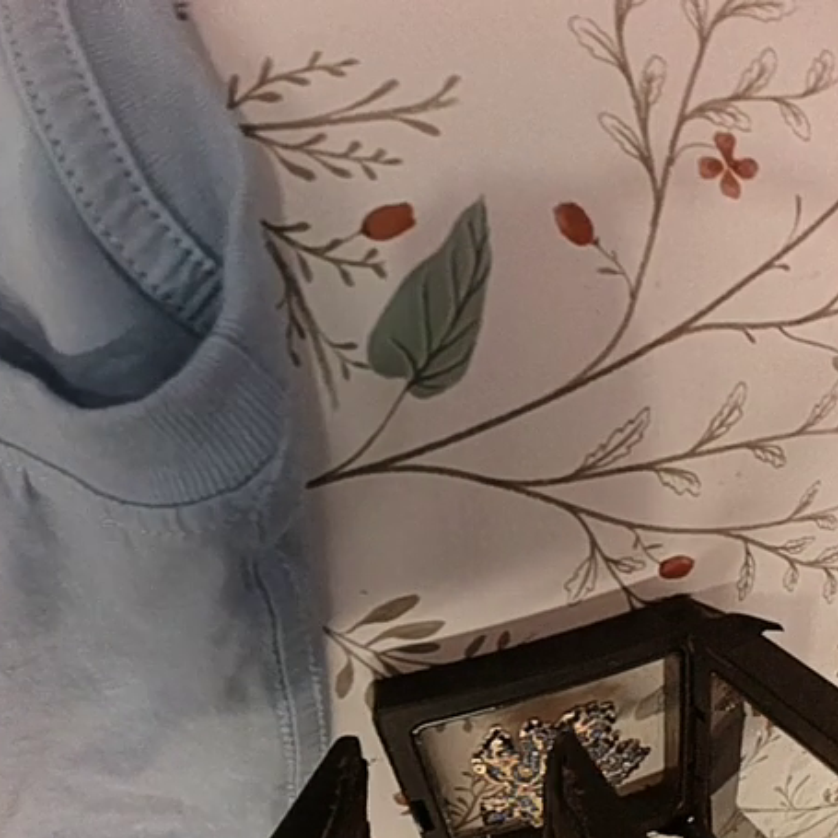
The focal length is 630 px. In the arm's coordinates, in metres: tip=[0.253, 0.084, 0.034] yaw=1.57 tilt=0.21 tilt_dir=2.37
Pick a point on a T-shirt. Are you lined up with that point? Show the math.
T-shirt: at (89, 704)
Going straight down, the gripper lands at: (437, 684)
Error right in the picture ≈ -0.072 m
Error up in the picture ≈ -0.005 m
Picture right, in the arm's axes = (cos(yaw), sin(yaw)) = (cos(1.57), sin(1.57)) = (0.001, 1.000)
Picture up, in the arm's axes = (-sin(yaw), cos(yaw)) = (-1.000, 0.001)
Move = error right × picture right + error up × picture up = -0.072 × (0.001, 1.000) + (-0.005) × (-1.000, 0.001) = (0.005, -0.072) m
Goal = tip + move = (0.253, 0.084) + (0.005, -0.072) = (0.258, 0.012) m
Length of the move = √(0.005² + (-0.072)²) = 0.072 m
Lined up (within 0.02 m)? 0.072 ≥ 0.02, so no
